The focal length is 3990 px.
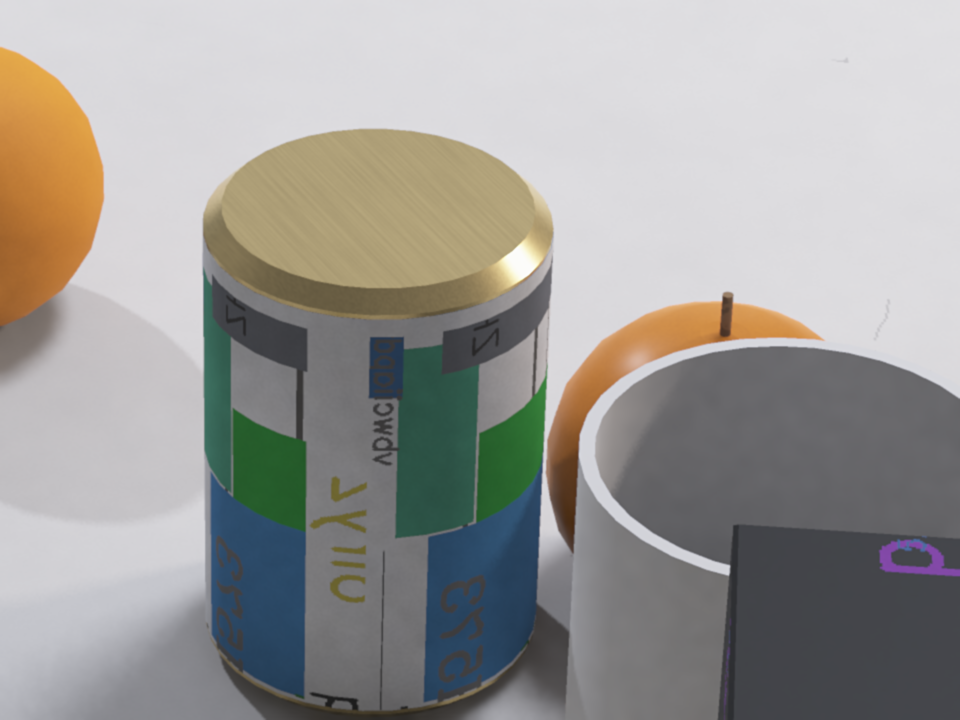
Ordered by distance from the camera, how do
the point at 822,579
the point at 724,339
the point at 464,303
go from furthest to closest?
1. the point at 724,339
2. the point at 464,303
3. the point at 822,579

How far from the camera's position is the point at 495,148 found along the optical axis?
3.547 ft

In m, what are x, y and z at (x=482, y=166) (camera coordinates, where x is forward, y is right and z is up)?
(0.853, 0.001, 0.041)

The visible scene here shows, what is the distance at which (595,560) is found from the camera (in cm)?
75.9

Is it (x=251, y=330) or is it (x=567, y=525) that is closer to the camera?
(x=251, y=330)

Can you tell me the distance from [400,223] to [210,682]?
11.8 cm

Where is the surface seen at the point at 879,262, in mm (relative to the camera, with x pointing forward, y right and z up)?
(1037, 104, 25)

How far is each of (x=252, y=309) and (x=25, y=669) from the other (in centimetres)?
11.3

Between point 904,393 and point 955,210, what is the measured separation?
0.890ft

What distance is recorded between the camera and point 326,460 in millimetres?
829

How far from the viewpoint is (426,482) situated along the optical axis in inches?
32.79

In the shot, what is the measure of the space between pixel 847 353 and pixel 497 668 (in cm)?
12.3

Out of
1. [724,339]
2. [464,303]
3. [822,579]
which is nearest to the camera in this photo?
[822,579]

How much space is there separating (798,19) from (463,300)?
360 mm

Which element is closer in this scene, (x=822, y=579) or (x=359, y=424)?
(x=822, y=579)

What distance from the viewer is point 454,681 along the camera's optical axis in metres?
0.86

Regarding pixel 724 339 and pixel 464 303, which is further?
pixel 724 339

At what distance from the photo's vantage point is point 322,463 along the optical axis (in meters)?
0.83

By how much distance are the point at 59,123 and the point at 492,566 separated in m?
0.18

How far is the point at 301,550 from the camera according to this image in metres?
0.84

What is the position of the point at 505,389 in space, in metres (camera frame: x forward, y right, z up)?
(0.833, 0.005, -0.006)

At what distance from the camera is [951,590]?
1.859 ft

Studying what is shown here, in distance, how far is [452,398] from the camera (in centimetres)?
82.4
